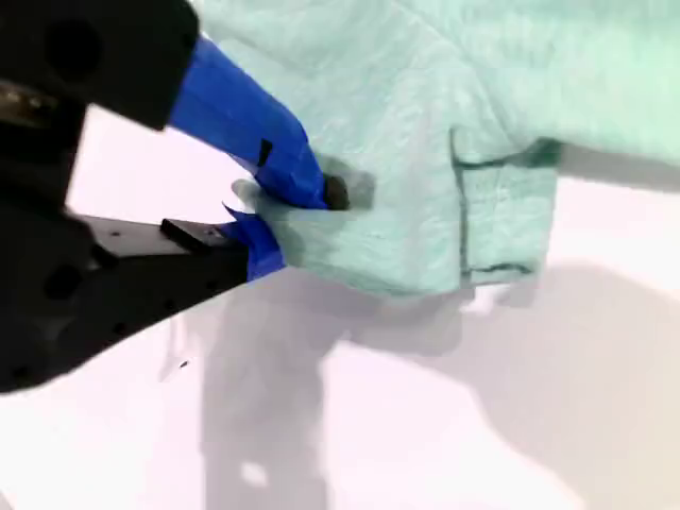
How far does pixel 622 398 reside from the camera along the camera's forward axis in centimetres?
8.0

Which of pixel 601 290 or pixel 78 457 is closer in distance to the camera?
pixel 601 290

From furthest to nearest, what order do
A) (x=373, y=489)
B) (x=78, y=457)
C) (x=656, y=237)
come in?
(x=78, y=457) > (x=373, y=489) > (x=656, y=237)

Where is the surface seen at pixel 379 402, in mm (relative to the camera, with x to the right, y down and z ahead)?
(4, 40, 108)

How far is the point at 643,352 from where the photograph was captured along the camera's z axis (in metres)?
0.08

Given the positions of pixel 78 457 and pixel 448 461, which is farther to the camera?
pixel 78 457

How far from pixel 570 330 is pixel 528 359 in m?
0.01

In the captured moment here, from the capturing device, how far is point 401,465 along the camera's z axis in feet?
0.34

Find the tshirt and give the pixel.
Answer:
(446, 128)

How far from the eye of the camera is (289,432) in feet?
0.41

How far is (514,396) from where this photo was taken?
9.1 cm

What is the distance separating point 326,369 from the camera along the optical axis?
0.385 ft

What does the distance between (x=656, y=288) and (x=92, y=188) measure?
0.17 meters

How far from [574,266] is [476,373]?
0.102 feet

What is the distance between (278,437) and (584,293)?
90mm

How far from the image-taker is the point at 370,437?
0.11m

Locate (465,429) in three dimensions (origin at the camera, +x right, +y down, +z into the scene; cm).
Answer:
(2.1, 4.2, 9.6)

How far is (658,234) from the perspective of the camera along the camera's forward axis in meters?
0.08
